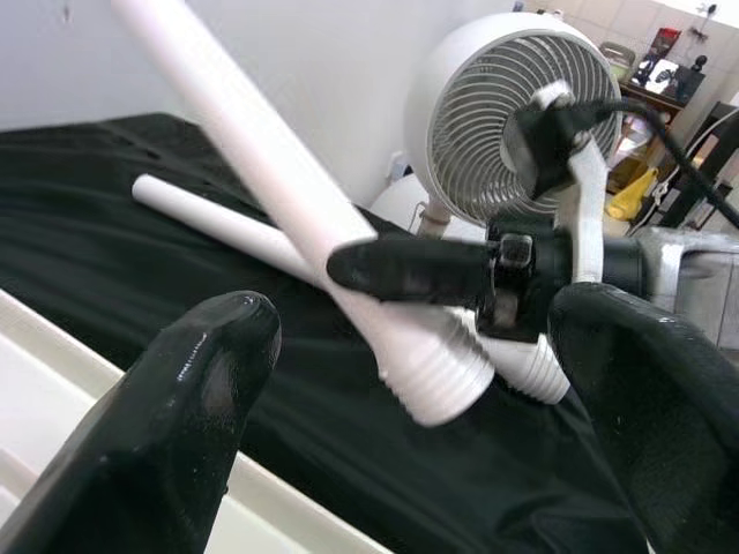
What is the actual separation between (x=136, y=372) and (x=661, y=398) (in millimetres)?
76

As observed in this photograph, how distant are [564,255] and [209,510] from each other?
0.166 m

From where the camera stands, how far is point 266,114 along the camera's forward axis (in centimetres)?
22.1

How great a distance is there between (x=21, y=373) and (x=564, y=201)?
0.938 feet

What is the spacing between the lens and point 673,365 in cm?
6.6

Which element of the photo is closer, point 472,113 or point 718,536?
point 718,536

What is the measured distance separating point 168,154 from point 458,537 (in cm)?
51.8

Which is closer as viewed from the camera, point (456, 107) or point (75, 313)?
point (75, 313)

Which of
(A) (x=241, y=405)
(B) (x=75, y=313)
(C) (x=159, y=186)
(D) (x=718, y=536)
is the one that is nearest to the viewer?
(D) (x=718, y=536)

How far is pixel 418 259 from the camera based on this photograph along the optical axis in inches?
7.30

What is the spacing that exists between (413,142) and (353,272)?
1.397ft

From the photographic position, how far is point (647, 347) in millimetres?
71

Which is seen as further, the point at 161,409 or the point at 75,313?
the point at 75,313

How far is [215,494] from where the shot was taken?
0.236 ft

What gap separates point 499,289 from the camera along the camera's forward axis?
189 millimetres

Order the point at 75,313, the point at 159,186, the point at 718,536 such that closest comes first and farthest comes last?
the point at 718,536, the point at 75,313, the point at 159,186

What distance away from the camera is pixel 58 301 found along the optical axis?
0.305 metres

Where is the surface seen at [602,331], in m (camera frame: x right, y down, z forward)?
(0.040, 0.011, 0.082)

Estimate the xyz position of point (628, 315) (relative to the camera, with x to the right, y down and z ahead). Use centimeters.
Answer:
(4.2, 0.7, 7.7)

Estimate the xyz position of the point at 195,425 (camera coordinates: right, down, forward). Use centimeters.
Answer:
(-2.5, 2.1, 6.3)

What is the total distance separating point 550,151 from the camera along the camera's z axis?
7.99 inches

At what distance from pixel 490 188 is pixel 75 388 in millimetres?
507

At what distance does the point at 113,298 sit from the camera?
32.4cm
